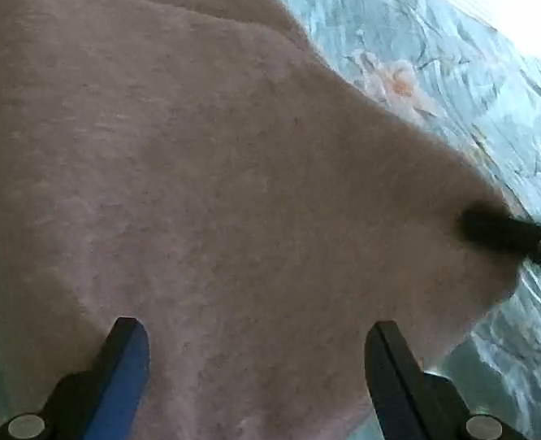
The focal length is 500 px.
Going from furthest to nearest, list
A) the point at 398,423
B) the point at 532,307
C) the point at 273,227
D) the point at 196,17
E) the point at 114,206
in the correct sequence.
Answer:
the point at 532,307
the point at 196,17
the point at 273,227
the point at 114,206
the point at 398,423

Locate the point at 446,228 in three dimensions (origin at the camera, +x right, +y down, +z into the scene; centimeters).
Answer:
(8.0, 0.4, 21.8)

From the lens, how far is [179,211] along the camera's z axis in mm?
181

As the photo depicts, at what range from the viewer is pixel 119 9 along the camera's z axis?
220 mm

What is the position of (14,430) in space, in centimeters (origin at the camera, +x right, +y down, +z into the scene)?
(-4.3, 3.6, 7.2)

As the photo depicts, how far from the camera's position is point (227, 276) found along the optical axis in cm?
17.9

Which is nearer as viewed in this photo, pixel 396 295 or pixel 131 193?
pixel 131 193

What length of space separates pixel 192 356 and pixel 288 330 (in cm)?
3.9

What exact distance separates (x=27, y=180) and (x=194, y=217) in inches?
2.47

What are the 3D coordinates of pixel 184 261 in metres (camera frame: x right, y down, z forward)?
(-0.030, 0.014, 0.173)

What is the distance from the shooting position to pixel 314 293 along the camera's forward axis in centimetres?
19.2

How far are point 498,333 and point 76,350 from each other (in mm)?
261

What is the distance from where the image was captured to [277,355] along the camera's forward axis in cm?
17.3

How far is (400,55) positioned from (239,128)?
35.5cm

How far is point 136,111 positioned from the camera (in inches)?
7.51

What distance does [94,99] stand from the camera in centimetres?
18.0

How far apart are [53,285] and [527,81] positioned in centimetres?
75.5

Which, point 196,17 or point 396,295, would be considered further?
point 196,17

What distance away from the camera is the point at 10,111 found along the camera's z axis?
15.7 cm

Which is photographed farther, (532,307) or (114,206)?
(532,307)

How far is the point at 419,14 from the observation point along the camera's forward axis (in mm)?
608

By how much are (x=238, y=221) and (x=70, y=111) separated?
76 millimetres

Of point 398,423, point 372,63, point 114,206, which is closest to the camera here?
point 398,423
